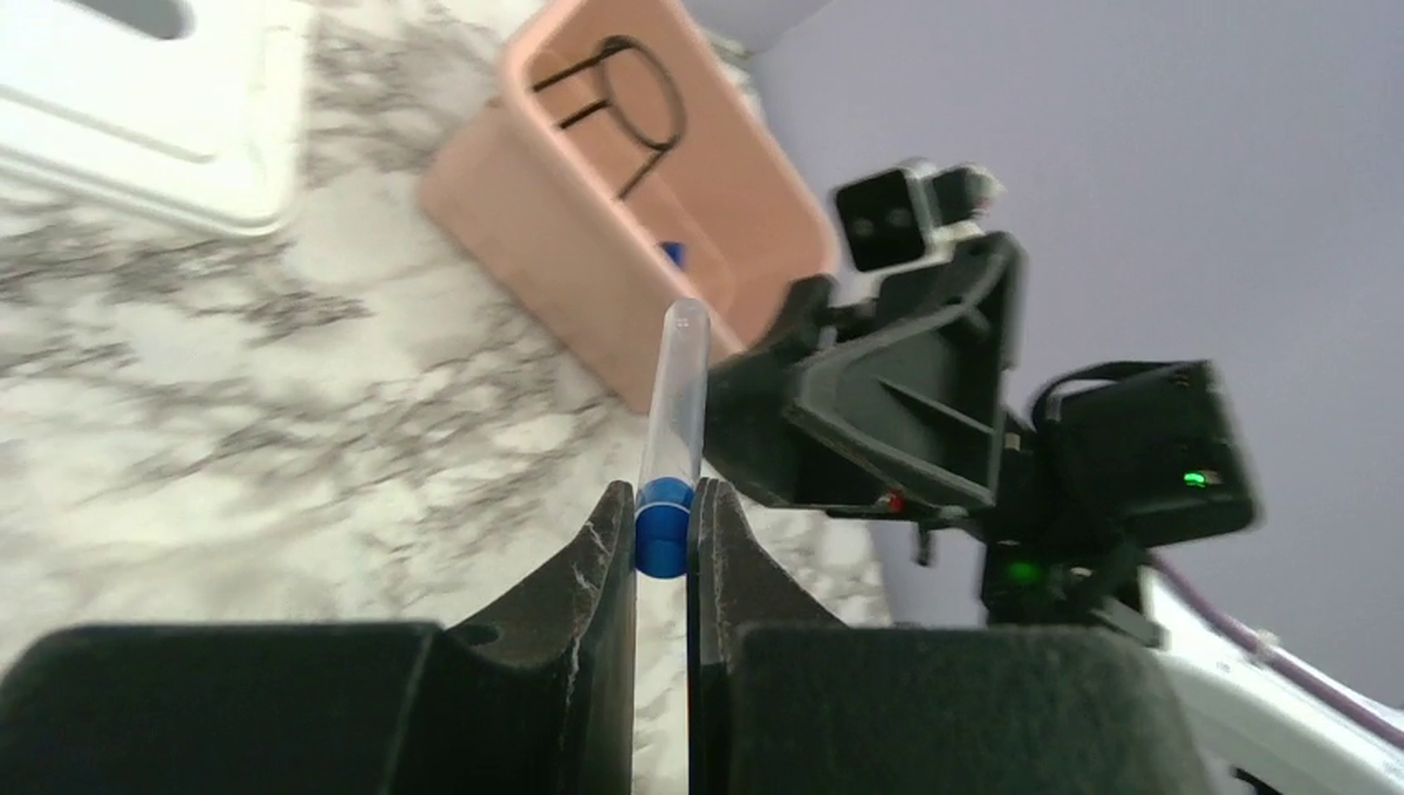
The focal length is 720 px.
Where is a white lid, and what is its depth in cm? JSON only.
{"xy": [148, 120], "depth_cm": 35.0}
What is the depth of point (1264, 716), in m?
0.331
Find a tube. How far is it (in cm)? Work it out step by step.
Pixel: (669, 471)
Edges: (648, 434), (701, 442)
Size in pixels = √((701 − 648)² + (442 − 434)²) = 54 px
True size ≈ 1.1 cm
Distance = focal length × true size / size in pixels = 720 × 1.1 / 54 = 14.7 cm
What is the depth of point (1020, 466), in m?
0.302
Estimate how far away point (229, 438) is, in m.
0.358
